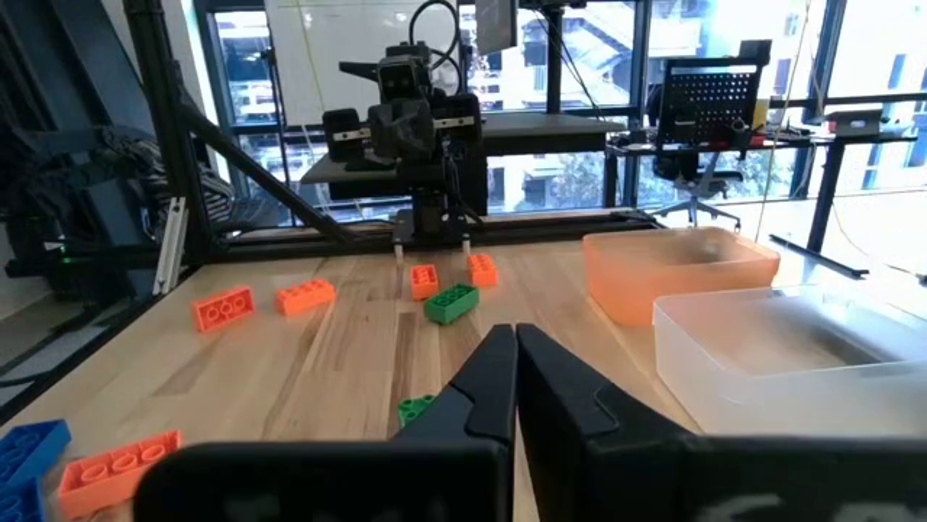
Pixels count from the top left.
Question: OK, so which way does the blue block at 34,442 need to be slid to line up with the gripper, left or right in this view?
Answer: Right

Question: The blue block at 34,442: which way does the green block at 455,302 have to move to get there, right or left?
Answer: Left

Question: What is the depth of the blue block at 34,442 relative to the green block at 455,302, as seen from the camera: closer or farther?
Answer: Closer

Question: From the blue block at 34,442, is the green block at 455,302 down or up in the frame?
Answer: Up

